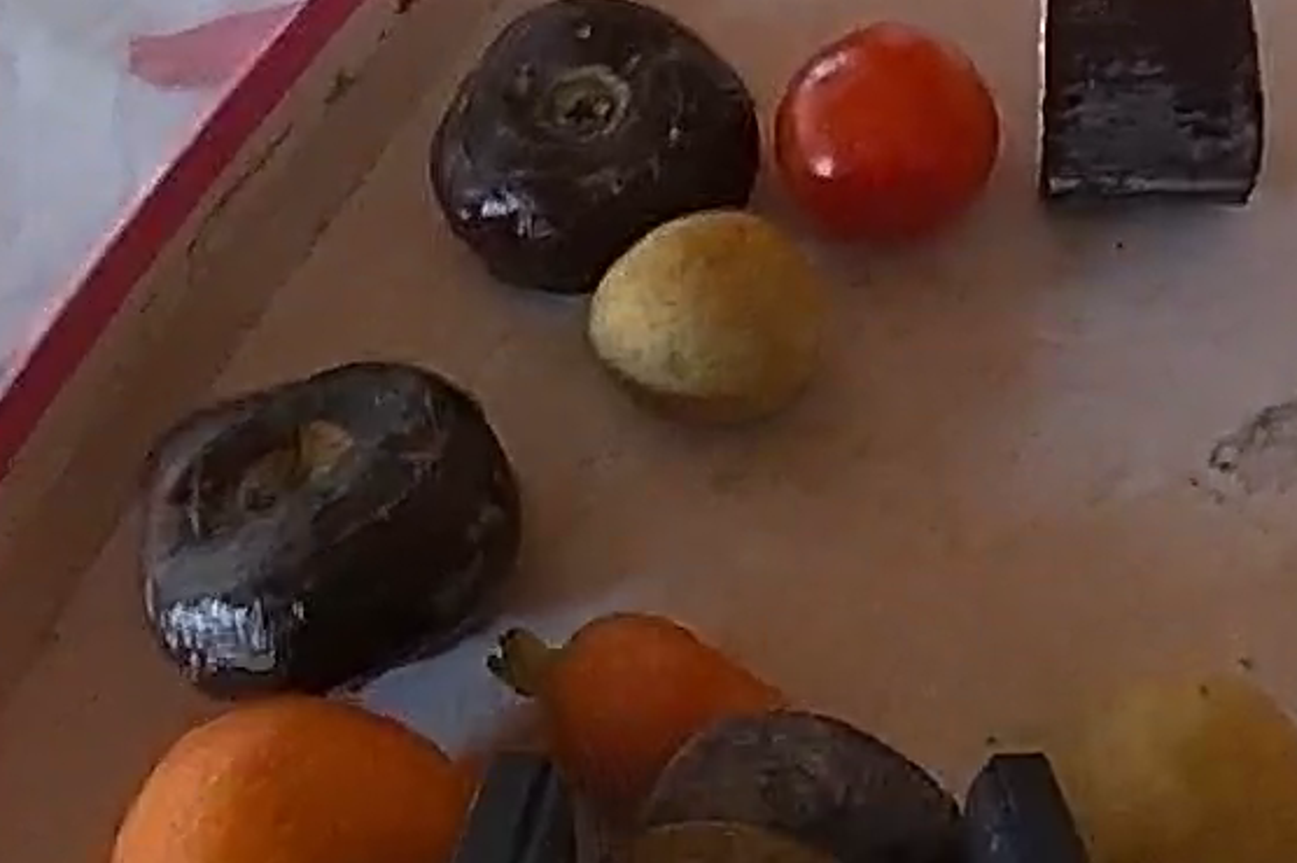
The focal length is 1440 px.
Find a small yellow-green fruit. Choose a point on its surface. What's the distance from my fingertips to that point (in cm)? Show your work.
Where the fingertips would meet: pixel (775, 804), depth ≈ 12.9 cm
Small yellow-green fruit: pixel (710, 313), depth ≈ 16.4 cm
Ahead = object depth − fingertip depth = 16.4 − 12.9 = 3.5 cm
Right of the fingertips ≈ -0.7 cm
Down from the fingertips ≈ -4.7 cm
Distance = √(ahead² + right² + down²) = √(3.5² + (-0.7)² + (-4.7)²) = 5.9 cm
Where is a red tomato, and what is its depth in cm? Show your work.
Pixel: (885, 131)
Opposite edges: (770, 134), (1001, 134)
Size in pixels = 1001 − 770 = 231 px
Real size ≈ 2.9 cm
Distance = focal length × real size / size in pixels = 1440 × 2.9 / 231 = 18.1 cm
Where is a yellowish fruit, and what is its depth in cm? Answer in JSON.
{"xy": [1207, 803], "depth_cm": 12.7}
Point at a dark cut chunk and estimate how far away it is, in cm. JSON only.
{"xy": [1153, 68], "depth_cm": 16.3}
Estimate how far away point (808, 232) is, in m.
0.195
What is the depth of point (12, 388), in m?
0.168
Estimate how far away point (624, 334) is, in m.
0.167
